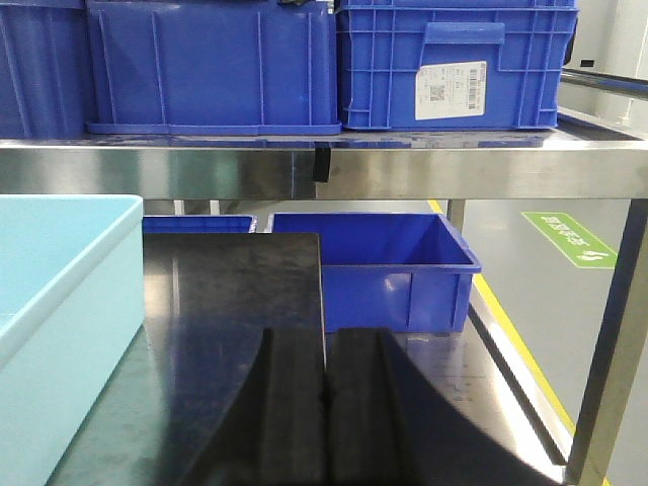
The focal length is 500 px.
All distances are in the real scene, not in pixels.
What's the distance between pixel [625, 301] and pixel [503, 439]? No need to be exact. Tell me briefly.
=> Roughly 15 in in a straight line.
How much distance separates the camera from pixel [396, 272]? No need to be exact. Answer in a sentence.
=> Its depth is about 40 in.
So how far away from us is pixel [531, 251] in this picture? No need to be exact. Tell me briefly.
=> 88 in, roughly.
What's the extra depth of pixel [503, 439] beyond pixel [39, 96]? No need to be exact. Tell me briefly.
=> Just about 11 in.
Would you say pixel [406, 84] sits under 20 in away from the camera?
=> No.
Seen from the camera, which is farther off, pixel [108, 363] or pixel [625, 301]? Answer in a sentence.
=> That would be pixel [625, 301].
distance from pixel [531, 251] to pixel [108, 363]? No need to be exact. Tell me briefly.
=> Somewhere around 86 in.
